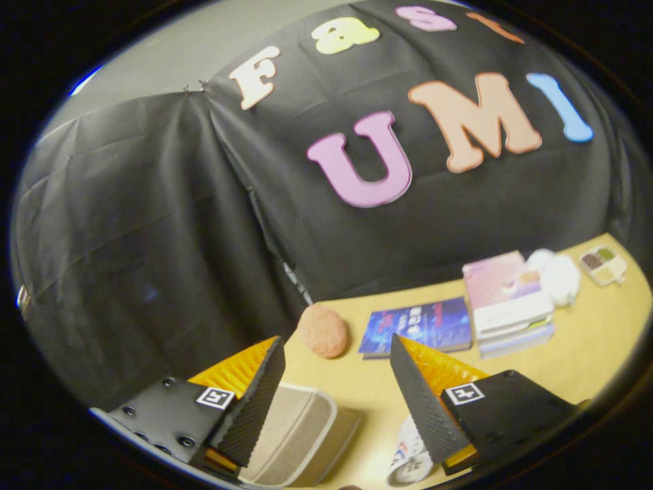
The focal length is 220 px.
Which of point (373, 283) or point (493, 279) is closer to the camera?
point (493, 279)

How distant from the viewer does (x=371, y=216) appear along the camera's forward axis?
72.1 centimetres

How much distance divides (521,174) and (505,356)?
0.563 meters

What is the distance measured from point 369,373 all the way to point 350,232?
528 millimetres

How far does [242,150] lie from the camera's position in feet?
2.604

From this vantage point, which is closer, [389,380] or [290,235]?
[389,380]

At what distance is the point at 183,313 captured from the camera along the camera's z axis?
538 mm

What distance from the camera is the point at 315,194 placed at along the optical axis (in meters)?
0.774

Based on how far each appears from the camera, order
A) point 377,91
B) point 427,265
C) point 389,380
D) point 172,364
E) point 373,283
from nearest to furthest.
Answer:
point 389,380, point 172,364, point 377,91, point 427,265, point 373,283

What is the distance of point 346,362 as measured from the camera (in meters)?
0.455

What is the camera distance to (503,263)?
39.0 centimetres

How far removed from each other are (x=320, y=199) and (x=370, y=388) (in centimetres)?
67.4

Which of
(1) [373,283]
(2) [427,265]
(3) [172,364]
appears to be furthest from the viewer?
(1) [373,283]

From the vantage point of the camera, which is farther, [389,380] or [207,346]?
[207,346]

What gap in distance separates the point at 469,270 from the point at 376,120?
54.1 centimetres

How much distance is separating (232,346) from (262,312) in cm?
19.2

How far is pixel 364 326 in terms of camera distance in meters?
0.572

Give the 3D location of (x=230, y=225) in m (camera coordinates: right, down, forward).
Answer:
(-0.359, -0.086, 0.784)

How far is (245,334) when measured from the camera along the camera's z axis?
2.219 ft

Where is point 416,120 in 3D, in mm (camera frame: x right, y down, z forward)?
(250, -415, 511)

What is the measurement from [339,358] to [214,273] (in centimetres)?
49.3

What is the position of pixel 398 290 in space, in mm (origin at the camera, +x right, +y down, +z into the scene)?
(271, 196, 798)

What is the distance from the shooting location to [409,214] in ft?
2.157
